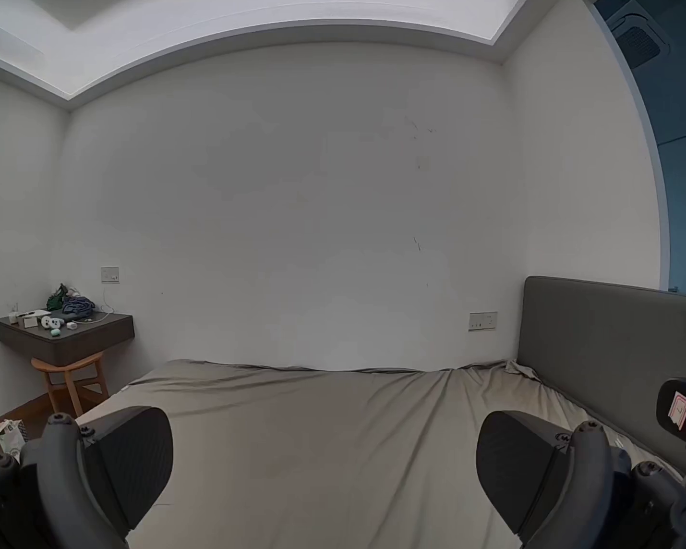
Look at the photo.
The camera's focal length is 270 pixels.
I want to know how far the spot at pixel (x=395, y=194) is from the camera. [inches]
about 50.8 in
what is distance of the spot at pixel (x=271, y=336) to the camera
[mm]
about 1323 mm
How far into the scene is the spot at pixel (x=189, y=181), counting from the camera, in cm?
about 126.5 cm
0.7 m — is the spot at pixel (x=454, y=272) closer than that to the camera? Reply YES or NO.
NO
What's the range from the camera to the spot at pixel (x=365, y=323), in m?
about 1.325 m
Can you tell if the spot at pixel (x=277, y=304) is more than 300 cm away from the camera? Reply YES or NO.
NO
